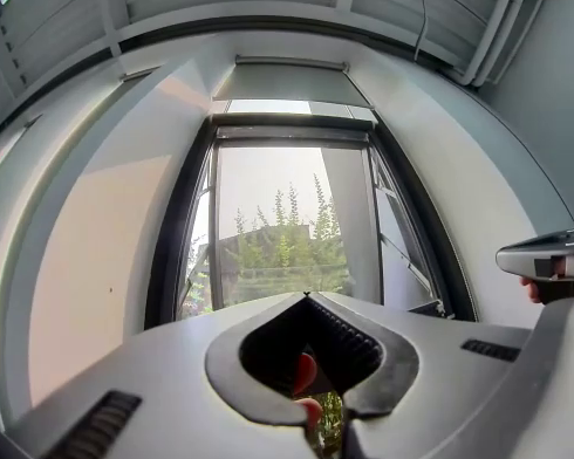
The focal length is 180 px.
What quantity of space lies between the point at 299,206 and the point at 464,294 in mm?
625

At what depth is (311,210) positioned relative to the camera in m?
0.72

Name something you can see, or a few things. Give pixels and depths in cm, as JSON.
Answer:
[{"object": "pale roller housing", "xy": [291, 81], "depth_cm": 73.5}]

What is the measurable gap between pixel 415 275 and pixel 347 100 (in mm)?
802

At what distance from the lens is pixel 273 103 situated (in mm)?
636

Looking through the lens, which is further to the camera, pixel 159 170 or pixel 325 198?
pixel 325 198

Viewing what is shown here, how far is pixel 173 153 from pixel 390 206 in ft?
2.47

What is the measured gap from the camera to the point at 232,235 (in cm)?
69.2

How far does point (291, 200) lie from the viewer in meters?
0.72

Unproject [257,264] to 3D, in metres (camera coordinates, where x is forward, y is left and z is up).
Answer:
(0.701, 0.118, -0.136)

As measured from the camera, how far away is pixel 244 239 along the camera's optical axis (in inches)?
27.40

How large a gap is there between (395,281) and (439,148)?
0.54 metres

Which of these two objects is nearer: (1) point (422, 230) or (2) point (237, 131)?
(1) point (422, 230)

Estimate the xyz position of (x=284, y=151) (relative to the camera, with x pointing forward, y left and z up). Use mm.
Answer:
(715, 18, 334)

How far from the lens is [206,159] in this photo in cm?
54.8

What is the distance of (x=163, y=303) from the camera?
1.136 feet

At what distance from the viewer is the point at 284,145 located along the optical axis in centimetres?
70.5
